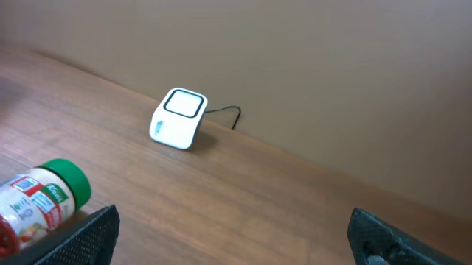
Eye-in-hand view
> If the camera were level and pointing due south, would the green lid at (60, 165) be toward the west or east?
East
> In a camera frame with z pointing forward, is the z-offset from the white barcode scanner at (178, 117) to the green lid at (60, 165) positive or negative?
Negative
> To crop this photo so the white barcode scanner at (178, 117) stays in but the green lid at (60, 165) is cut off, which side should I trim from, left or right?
Left
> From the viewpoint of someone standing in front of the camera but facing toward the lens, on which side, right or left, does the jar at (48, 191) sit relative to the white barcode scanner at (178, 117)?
Right
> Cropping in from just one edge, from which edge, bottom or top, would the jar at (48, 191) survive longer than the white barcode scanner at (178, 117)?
Top
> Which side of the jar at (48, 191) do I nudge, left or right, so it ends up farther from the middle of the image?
Right
